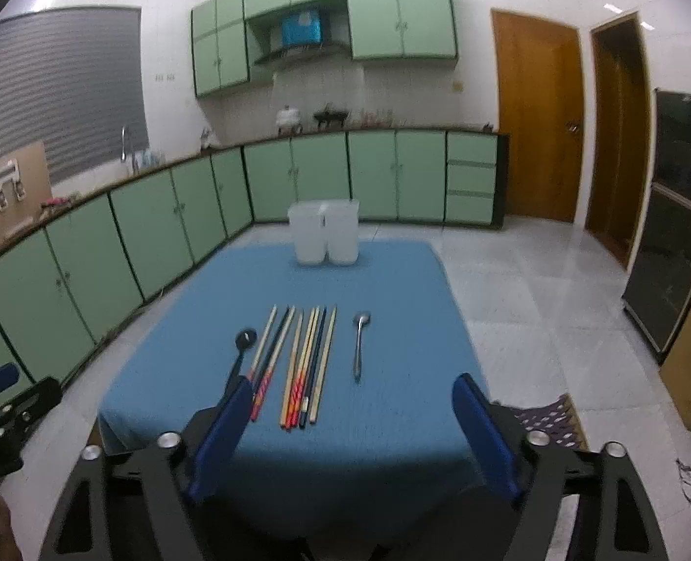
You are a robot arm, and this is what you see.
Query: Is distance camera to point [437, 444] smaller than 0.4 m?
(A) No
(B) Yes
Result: B
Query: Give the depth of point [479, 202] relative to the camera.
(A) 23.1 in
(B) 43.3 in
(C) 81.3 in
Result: C
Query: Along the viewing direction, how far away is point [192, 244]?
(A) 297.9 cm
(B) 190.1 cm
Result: B
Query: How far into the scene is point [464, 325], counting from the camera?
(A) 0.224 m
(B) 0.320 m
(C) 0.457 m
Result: C
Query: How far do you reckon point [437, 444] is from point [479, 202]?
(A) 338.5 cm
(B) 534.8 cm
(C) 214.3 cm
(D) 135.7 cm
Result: C
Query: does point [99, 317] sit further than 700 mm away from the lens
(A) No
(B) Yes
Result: B
